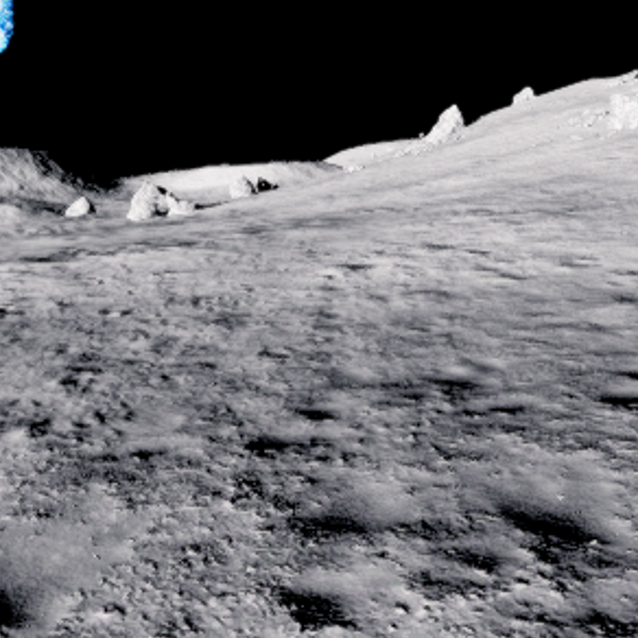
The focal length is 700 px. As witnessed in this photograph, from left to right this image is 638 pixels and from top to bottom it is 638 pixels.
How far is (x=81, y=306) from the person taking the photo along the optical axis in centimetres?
1993

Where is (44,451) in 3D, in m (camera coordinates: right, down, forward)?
(-3.14, 1.58, 8.63)

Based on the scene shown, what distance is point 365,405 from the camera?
28.8 feet

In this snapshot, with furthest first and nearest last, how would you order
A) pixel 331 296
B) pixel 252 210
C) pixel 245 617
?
pixel 252 210
pixel 331 296
pixel 245 617

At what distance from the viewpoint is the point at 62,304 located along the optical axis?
2072cm

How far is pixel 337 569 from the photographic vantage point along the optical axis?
16.5ft

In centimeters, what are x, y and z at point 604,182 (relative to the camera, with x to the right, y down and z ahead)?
(1300, -616, 3069)

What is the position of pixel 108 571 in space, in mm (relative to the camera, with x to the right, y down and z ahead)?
(-1589, 1962, 5542)

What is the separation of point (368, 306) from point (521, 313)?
11.7 ft

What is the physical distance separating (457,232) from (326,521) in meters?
19.7

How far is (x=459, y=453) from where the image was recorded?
22.5 feet

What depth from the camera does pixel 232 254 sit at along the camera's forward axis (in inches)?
1070

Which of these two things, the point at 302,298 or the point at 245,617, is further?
the point at 302,298

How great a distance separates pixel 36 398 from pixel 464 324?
7.10 m

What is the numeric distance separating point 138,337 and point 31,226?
214 ft

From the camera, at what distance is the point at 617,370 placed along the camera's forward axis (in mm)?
8812

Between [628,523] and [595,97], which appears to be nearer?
[628,523]

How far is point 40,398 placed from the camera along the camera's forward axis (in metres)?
11.1

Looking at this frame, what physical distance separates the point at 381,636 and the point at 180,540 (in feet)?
7.44

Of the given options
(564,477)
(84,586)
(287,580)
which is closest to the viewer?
(287,580)

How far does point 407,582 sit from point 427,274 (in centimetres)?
1375

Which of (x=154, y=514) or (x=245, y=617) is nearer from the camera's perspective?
(x=245, y=617)

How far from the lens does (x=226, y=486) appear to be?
687 cm
